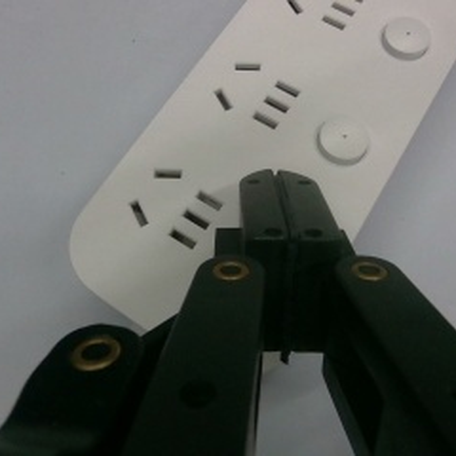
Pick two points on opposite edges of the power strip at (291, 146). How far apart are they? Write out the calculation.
Actual size ≈ 6.7 cm
Edge pixels: (192, 69), (370, 209)
Apparent size = √((370 - 192)² + (209 - 69)²) = 226 px
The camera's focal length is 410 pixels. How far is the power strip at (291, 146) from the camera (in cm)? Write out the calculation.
Depth = focal length × actual size / apparent size = 410 × 6.7 / 226 = 12.2 cm
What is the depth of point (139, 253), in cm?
10.9
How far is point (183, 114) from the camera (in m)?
0.121
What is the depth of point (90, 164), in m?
0.151
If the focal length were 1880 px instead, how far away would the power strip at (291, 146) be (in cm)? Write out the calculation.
Depth = focal length × actual size / apparent size = 1880 × 6.7 / 226 = 55.7 cm
